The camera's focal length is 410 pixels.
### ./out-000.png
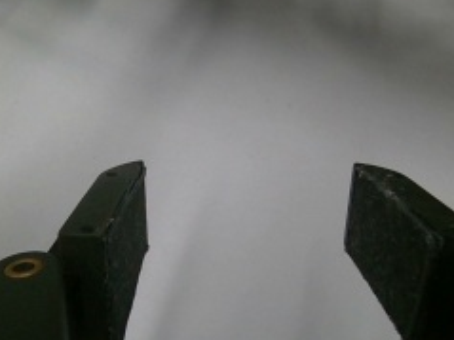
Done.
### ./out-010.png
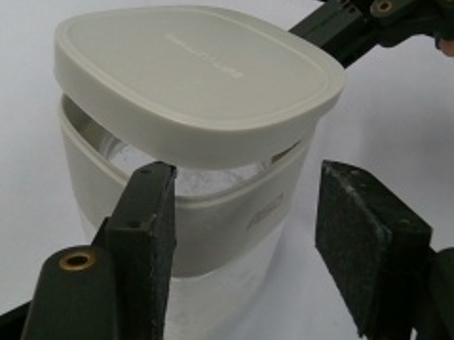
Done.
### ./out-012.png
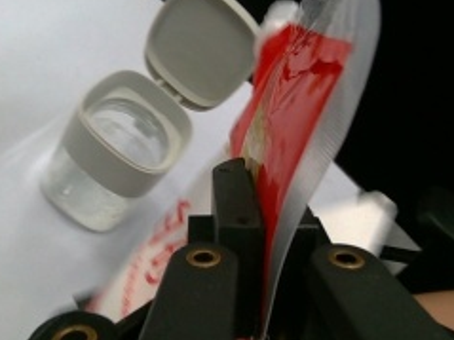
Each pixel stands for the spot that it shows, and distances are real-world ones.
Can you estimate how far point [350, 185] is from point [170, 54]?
approx. 14.0 inches

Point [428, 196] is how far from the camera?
approx. 20.2 inches

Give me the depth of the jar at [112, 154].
approx. 9.9 inches

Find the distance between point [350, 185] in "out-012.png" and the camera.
approx. 22.5 inches

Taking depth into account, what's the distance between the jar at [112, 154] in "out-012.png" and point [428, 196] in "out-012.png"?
approx. 16.3 inches

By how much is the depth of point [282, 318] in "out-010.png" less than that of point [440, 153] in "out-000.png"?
1.7 inches

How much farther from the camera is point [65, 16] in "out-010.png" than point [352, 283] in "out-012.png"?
9.6 inches

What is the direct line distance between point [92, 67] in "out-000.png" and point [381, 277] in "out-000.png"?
approx. 7.2 inches

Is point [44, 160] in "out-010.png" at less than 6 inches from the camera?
no

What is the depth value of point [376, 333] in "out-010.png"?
approx. 3.2 inches

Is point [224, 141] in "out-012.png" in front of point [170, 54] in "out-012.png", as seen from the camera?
no

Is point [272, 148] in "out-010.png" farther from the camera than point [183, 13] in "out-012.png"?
no

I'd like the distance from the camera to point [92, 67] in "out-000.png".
approx. 8.6 inches

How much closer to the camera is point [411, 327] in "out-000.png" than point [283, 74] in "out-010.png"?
1.9 inches

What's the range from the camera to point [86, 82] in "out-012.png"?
approx. 15.8 inches

